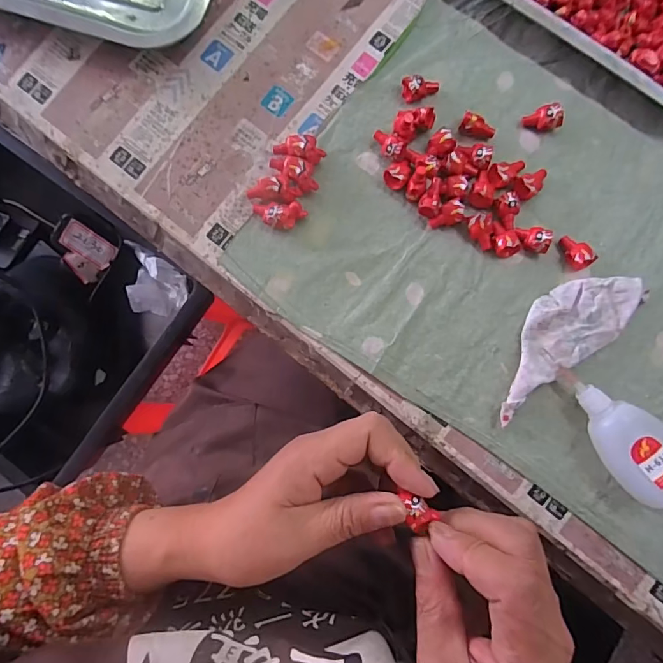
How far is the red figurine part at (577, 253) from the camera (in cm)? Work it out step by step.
Opposite edges: (563, 236), (586, 268)
Physical size ≈ 2.7 cm
Size in the image = sqrt((586 - 563)^2 + (268 - 236)^2) = 39 px
Focal length ≈ 450 px
Distance from the camera = focal length * physical size / size in the image = 450 * 2.7 / 39 = 31.2 cm
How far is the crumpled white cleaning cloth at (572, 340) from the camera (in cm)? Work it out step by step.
Opposite edges: (500, 409), (647, 293)
Physical size ≈ 12.6 cm
Size in the image = sqrt((647 - 500)^2 + (409 - 293)^2) = 187 px
Distance from the camera = focal length * physical size / size in the image = 450 * 12.6 / 187 = 30.3 cm
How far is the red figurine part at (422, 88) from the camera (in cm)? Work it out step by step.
Opposite edges: (401, 88), (439, 88)
Physical size ≈ 2.8 cm
Size in the image = 439 - 401 = 38 px
Distance from the camera = focal length * physical size / size in the image = 450 * 2.8 / 38 = 33.2 cm
